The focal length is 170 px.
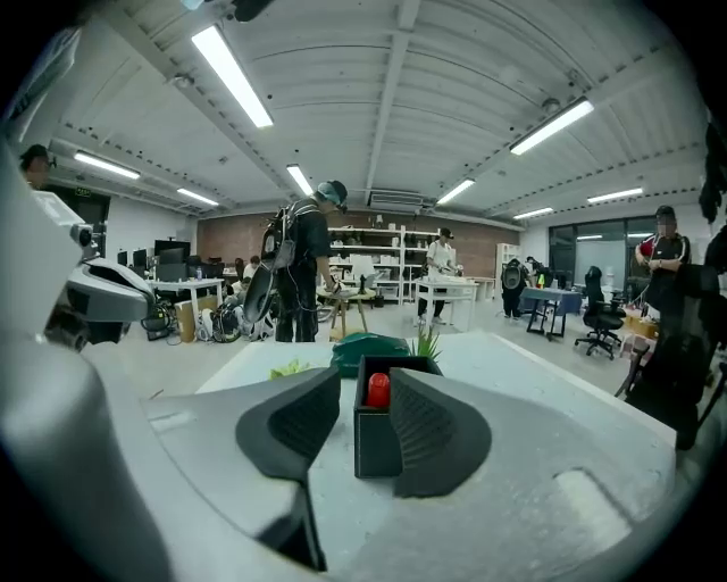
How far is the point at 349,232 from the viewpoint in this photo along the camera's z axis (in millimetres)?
4136

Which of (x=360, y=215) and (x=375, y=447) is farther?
(x=360, y=215)

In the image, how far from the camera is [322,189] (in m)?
1.187

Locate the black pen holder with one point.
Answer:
(375, 449)

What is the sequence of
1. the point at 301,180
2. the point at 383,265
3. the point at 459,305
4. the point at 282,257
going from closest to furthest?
the point at 282,257, the point at 301,180, the point at 459,305, the point at 383,265

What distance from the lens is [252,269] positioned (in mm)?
3352

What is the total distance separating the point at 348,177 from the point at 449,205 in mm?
2721

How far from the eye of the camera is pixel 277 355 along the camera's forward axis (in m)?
0.388

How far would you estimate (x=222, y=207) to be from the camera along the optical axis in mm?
4020

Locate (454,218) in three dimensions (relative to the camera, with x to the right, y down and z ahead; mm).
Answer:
(2455, -1843, 4134)

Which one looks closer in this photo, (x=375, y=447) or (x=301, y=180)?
(x=375, y=447)

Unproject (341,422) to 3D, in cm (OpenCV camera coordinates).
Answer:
(-3.2, 19.6, 21.1)

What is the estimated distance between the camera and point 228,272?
4.155 m

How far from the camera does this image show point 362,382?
0.513 feet

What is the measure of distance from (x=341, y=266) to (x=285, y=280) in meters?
3.090

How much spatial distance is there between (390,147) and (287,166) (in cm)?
160.0

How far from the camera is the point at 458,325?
2.647 meters

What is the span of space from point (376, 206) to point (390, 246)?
42.45 inches
